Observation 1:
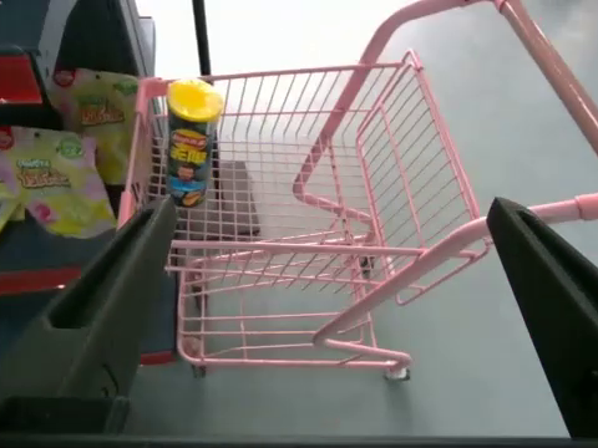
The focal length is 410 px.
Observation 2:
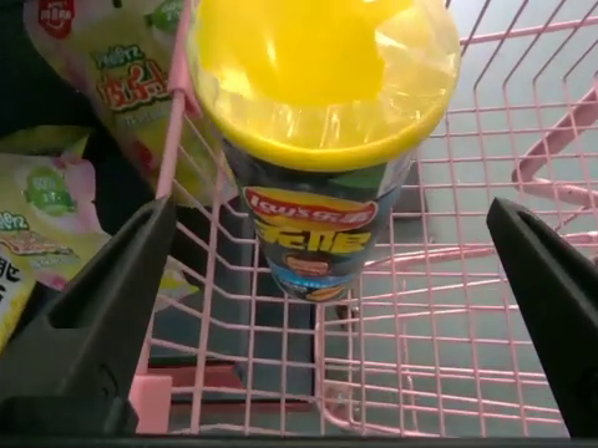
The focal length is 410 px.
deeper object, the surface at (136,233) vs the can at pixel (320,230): the can at pixel (320,230)
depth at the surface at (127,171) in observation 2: 47.3 centimeters
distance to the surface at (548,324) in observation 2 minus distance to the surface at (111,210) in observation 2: -36.6 centimeters
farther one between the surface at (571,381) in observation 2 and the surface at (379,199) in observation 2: the surface at (379,199) in observation 2
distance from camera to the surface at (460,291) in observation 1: 131.5 centimeters
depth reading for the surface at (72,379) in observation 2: 6.7 centimeters
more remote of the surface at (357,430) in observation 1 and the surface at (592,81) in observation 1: the surface at (592,81) in observation 1
